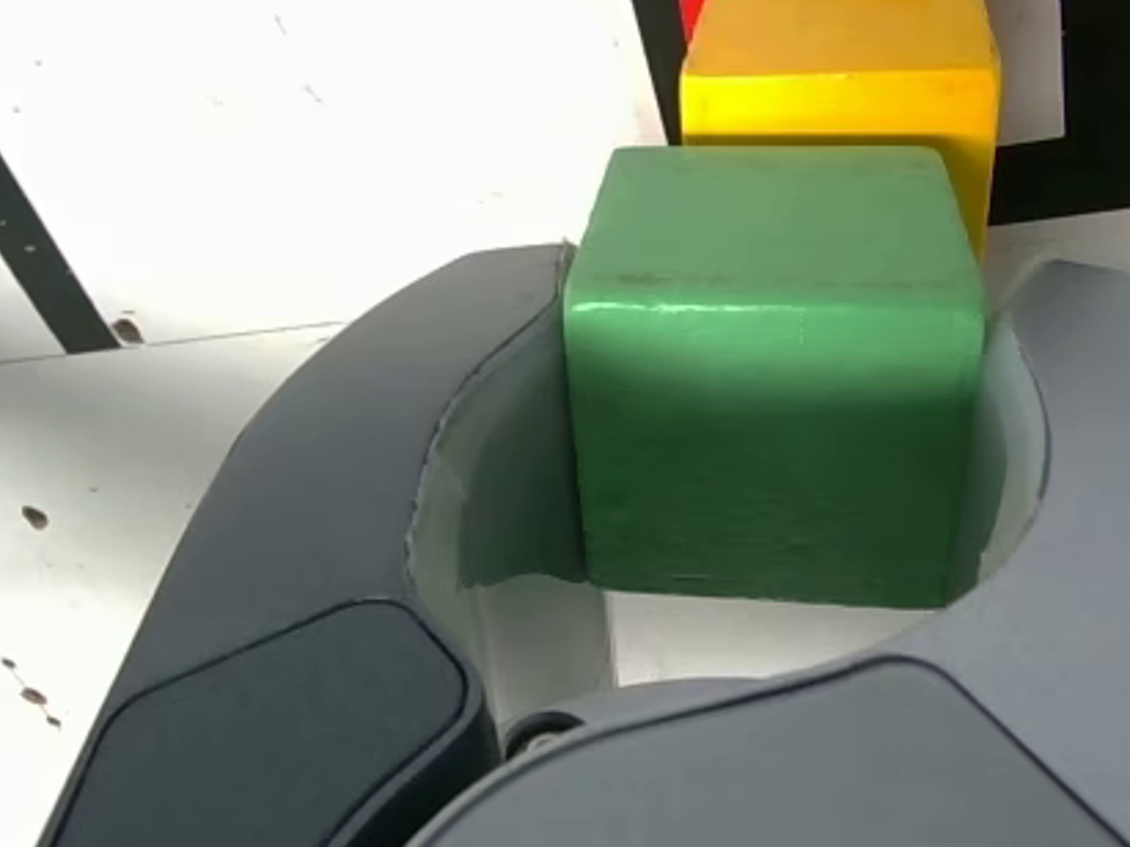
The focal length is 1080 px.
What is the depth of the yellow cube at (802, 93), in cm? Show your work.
Actual size: about 3.9 cm
Edges: (682, 79), (996, 117)
Size in pixels = sqrt((996 - 682)^2 + (117 - 79)^2) = 316 px
Depth = focal length * actual size / size in pixels = 1080 * 3.9 / 316 = 13.3 cm
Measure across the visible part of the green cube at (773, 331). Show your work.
Actual size: about 5.1 cm
Edges: (773, 149), (773, 598)
Size in pixels = 598 - 149 = 449 px
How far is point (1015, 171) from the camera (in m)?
0.218
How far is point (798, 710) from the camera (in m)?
0.060
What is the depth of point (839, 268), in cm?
10.2
